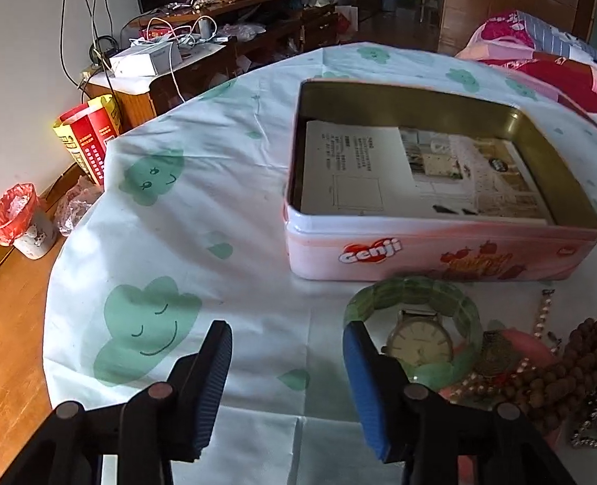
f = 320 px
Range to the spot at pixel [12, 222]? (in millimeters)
Approx. 747 mm
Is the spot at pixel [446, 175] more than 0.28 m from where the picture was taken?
No
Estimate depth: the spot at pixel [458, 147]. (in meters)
Approx. 0.243 m
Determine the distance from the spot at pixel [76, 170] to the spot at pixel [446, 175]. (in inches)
Approx. 55.4 in
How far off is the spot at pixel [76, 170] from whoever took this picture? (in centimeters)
Approx. 111.8 cm
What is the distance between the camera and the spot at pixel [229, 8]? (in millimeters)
Approx. 960 mm
